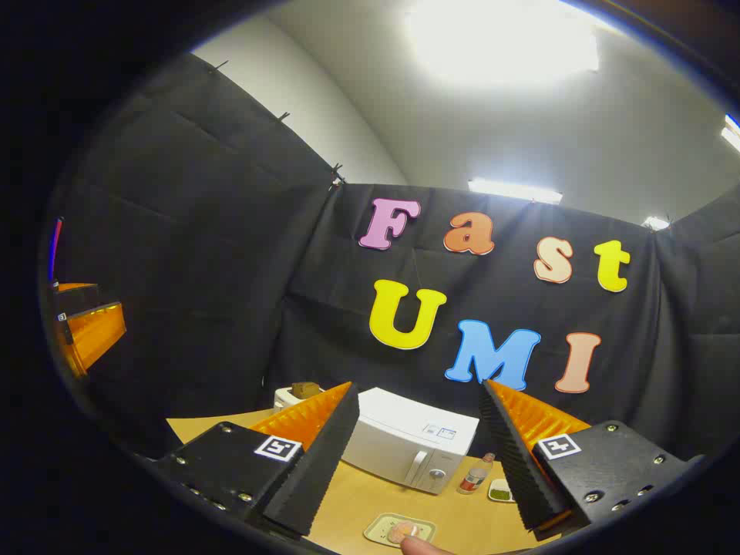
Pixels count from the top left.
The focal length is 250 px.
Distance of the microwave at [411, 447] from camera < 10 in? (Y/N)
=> N
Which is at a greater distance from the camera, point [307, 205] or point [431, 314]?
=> That's point [307, 205].
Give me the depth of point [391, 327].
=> Its depth is about 40.5 in.
